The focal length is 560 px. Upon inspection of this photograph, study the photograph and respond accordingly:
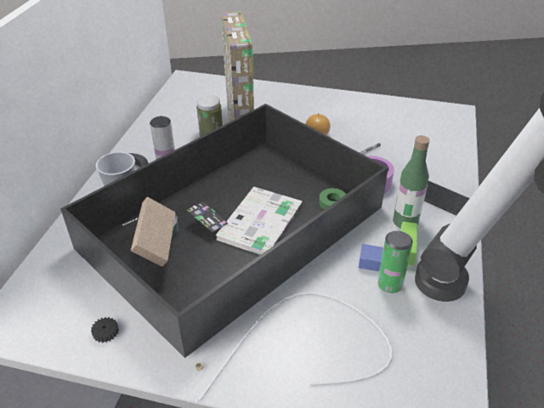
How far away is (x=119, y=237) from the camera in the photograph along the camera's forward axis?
4.195 ft

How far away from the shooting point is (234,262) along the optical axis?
4.001 ft

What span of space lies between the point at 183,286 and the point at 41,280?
302 mm

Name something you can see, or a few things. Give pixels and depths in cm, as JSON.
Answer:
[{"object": "can", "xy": [394, 261], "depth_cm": 109.1}, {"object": "jar", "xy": [208, 113], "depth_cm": 150.8}]

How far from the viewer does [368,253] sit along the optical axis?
1.199 meters

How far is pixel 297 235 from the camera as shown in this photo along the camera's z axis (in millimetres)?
1128

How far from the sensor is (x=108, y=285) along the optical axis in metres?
1.175

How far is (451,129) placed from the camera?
1.614 meters

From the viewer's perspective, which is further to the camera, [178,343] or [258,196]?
[258,196]

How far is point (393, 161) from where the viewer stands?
4.923ft

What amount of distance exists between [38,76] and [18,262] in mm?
411

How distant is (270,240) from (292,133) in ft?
1.122

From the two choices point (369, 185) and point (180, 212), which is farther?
point (180, 212)

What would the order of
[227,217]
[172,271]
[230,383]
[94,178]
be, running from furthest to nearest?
[94,178] > [227,217] > [172,271] > [230,383]

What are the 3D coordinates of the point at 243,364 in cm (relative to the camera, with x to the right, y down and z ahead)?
(-5.2, 29.3, 103.1)

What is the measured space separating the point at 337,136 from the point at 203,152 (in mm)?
406

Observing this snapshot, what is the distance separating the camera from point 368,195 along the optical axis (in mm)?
1273

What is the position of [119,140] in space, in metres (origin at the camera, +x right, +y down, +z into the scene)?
(-0.440, -0.183, 1.625)
